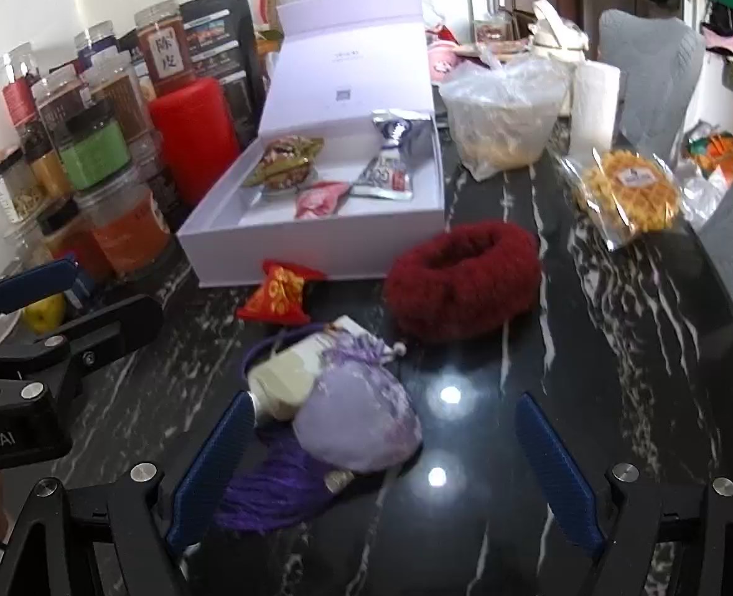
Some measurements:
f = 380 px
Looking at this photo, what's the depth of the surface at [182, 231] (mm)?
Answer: 301 mm
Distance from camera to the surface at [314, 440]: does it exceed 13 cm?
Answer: Yes
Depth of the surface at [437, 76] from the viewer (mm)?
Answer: 533 mm
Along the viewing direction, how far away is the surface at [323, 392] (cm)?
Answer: 18.6 cm
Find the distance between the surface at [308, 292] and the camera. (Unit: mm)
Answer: 305 mm
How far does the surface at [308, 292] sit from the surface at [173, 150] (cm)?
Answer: 26.8 cm
